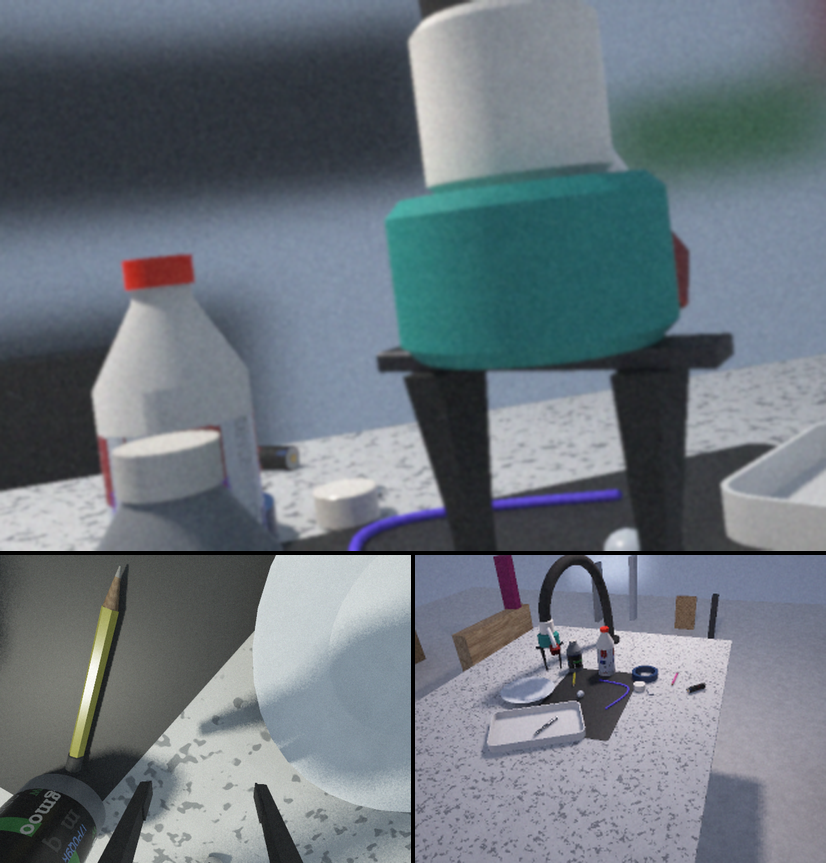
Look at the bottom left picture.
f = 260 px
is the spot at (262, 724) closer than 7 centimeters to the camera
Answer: Nope.
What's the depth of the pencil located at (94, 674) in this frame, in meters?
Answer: About 0.135 meters from the camera.
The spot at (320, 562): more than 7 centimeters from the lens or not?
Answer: Yep.
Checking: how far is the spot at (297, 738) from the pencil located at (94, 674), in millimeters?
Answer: Looks like 111 millimeters.
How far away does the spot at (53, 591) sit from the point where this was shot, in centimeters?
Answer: The camera is 12.8 centimeters from the spot at (53, 591).
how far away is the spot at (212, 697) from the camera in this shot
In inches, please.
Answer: The spot at (212, 697) sits about 5.8 inches away.
